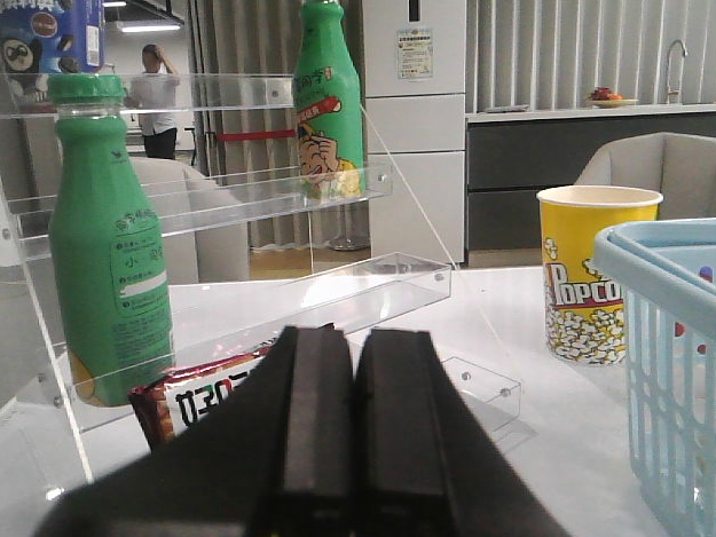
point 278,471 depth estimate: 7.5 cm.
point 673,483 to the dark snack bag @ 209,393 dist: 29.3 cm.
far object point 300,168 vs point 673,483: Point 300,168.
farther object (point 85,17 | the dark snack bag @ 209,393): Point 85,17.
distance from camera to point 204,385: 34.5 cm.
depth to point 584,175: 172.1 cm.
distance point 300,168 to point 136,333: 26.1 cm.
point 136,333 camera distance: 35.9 cm.
